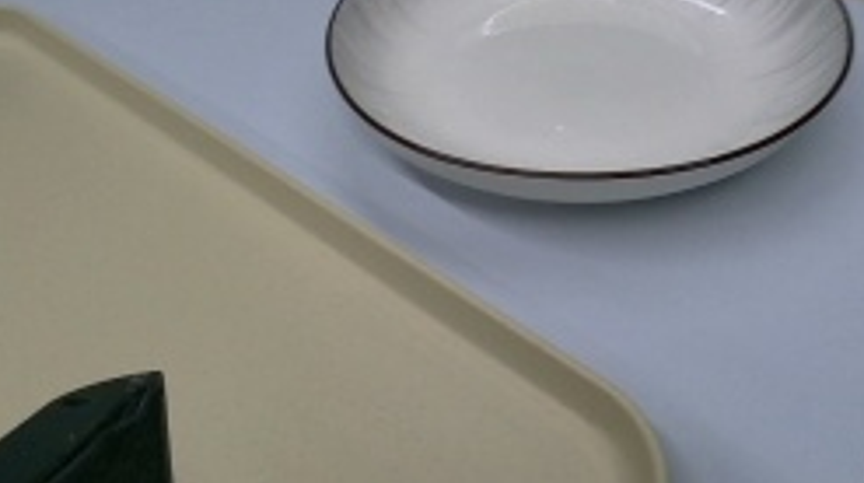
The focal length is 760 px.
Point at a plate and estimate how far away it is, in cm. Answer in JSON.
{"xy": [571, 61], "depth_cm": 30.0}
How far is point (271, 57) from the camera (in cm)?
32.2
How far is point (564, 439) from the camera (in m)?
0.195
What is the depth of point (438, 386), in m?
0.208
